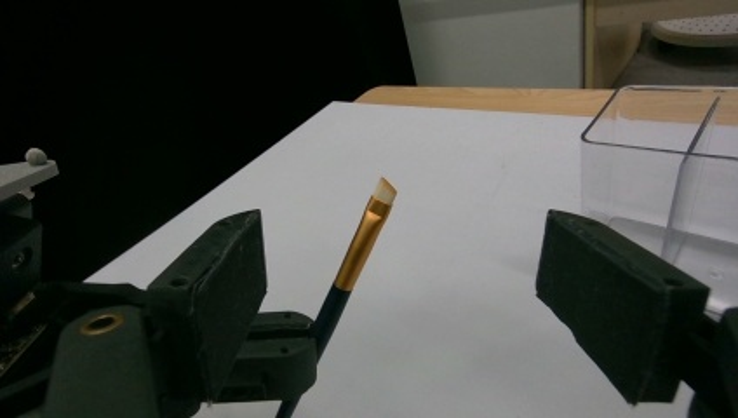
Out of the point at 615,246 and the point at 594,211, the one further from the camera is the point at 594,211.
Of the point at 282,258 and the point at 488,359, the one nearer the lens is the point at 488,359.
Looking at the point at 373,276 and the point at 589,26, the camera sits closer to the point at 373,276.
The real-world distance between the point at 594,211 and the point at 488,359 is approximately 104 millimetres.
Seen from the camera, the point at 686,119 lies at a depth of 197 millimetres.
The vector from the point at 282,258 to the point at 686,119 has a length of 311 millimetres.
